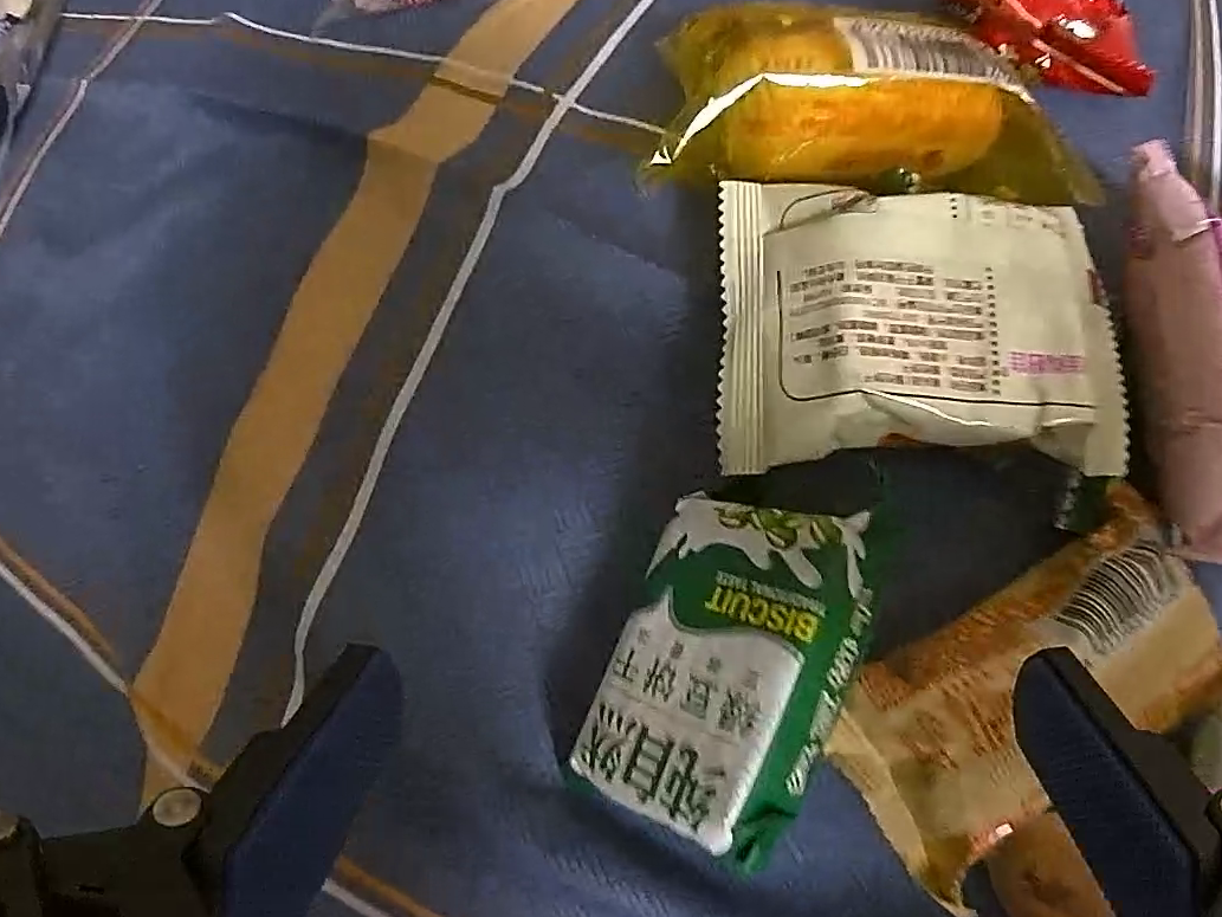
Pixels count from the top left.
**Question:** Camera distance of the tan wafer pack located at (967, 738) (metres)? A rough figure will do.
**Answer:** 0.11

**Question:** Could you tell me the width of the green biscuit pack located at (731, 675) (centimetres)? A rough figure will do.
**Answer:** 4

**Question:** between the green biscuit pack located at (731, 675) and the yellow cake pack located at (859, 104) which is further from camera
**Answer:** yellow cake pack

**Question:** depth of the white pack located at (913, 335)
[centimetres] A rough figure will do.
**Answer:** 13

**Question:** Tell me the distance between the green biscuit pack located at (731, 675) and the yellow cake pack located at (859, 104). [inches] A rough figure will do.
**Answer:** 5

